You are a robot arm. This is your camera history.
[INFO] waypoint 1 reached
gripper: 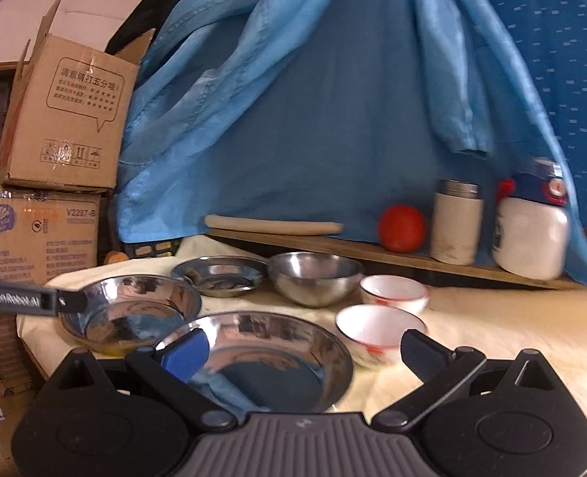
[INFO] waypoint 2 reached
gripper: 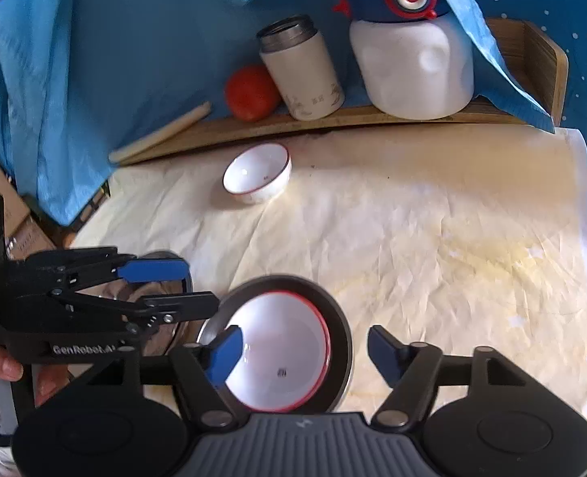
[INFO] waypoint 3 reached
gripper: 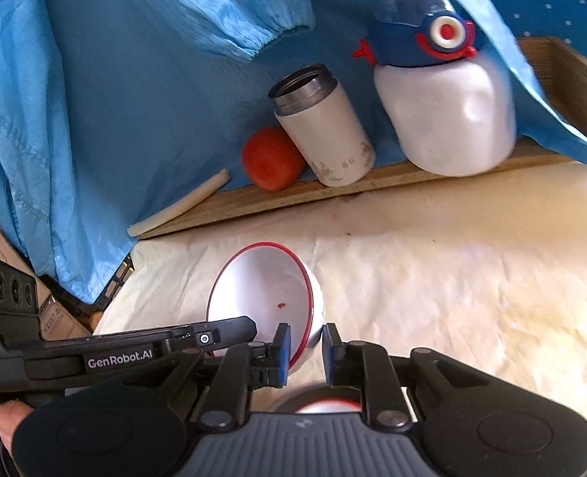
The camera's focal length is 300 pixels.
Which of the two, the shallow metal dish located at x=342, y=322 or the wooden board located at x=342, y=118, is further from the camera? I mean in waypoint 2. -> The wooden board sits farther back.
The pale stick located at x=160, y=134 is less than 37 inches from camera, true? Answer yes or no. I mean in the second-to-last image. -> Yes.
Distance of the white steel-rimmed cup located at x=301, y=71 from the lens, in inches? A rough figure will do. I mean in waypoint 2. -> That's 10 inches.
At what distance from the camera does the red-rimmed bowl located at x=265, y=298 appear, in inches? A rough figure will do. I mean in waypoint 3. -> Approximately 7 inches.
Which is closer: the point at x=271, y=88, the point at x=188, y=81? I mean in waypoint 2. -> The point at x=271, y=88 is in front.
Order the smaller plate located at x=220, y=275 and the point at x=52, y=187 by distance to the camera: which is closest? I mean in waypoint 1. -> The closer one is the point at x=52, y=187.
